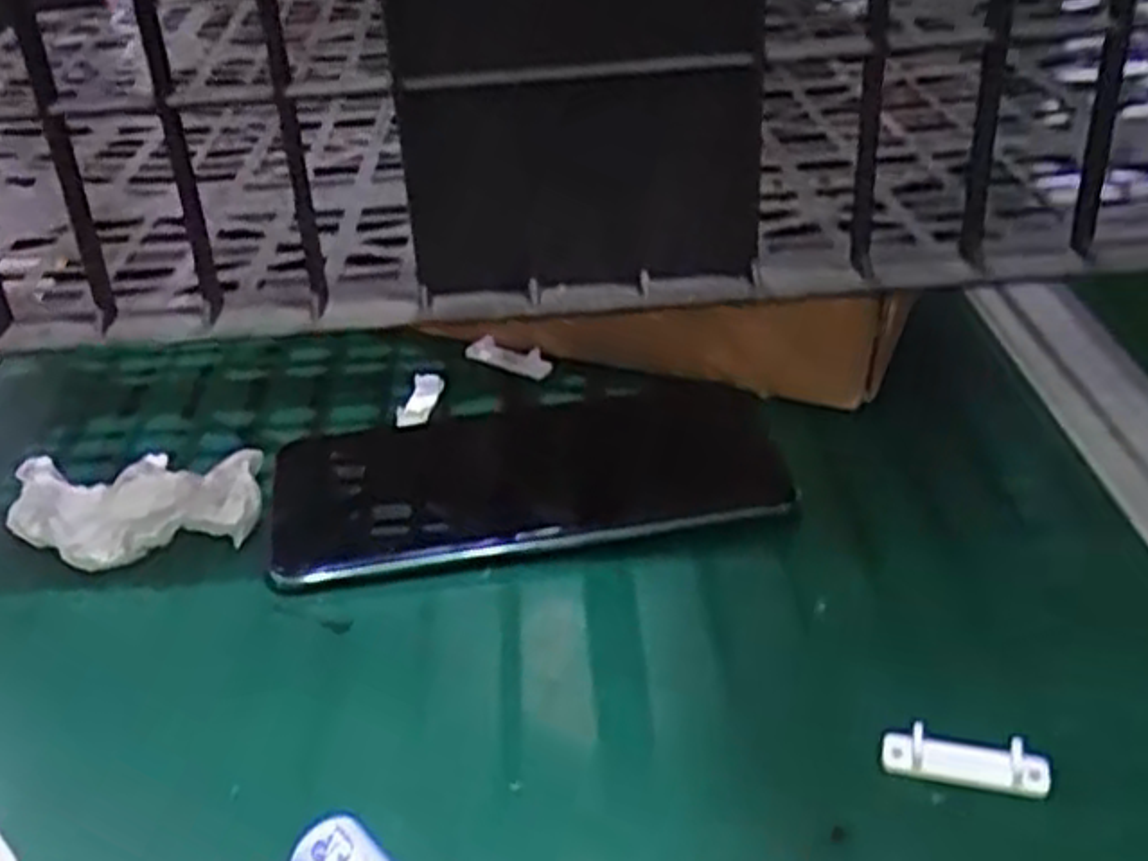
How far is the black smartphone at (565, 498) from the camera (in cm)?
38.7
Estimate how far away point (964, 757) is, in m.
0.28
